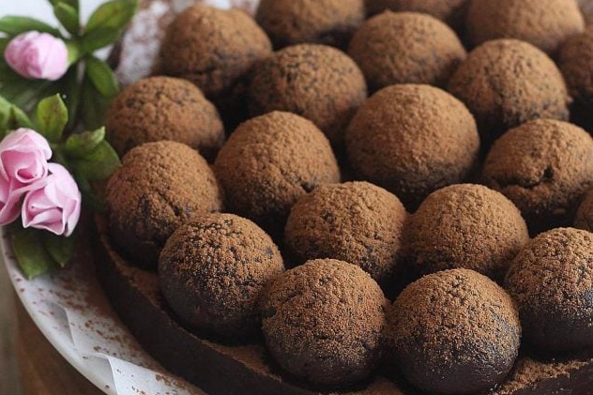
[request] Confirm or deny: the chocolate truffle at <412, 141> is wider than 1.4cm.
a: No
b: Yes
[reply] b
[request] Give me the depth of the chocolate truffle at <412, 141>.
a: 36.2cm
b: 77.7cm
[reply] a
